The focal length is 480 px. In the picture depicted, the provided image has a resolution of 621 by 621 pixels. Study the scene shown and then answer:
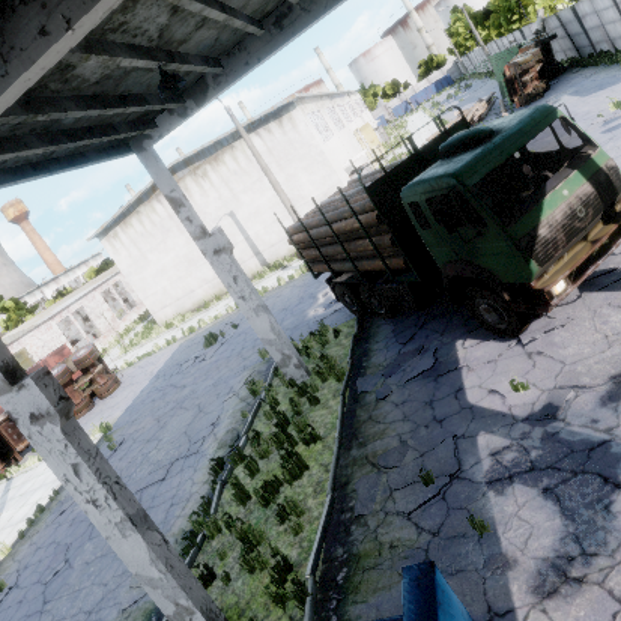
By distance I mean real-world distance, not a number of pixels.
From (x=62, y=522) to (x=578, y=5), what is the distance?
37.8 m

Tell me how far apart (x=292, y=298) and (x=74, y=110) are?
1538 centimetres

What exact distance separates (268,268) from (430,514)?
2414 cm

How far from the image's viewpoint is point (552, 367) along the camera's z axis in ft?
29.0

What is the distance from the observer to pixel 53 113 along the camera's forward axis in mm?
6579

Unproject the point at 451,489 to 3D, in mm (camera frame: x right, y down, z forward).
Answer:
(2060, 2595, 7823)

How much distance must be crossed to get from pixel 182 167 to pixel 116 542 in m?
25.3

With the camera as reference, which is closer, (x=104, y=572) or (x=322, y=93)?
(x=104, y=572)

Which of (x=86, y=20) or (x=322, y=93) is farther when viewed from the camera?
(x=322, y=93)

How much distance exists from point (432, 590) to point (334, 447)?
7563 millimetres

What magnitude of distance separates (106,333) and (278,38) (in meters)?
37.7

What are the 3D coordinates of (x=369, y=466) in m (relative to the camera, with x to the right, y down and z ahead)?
(1.00, 2.74, 9.28)

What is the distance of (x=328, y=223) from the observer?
12.4m

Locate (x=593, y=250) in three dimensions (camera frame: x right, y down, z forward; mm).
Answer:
(4828, -1105, 8658)

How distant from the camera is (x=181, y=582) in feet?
23.8

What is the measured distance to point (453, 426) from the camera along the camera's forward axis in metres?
8.97

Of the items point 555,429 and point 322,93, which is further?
point 322,93

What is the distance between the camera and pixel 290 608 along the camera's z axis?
761 centimetres

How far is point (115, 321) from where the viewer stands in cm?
4394

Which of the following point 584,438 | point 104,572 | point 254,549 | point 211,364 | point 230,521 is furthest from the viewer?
point 211,364

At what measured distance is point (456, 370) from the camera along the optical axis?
33.8 ft

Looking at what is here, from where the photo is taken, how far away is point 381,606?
22.5ft

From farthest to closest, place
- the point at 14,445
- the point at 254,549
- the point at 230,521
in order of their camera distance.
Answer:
the point at 14,445
the point at 230,521
the point at 254,549
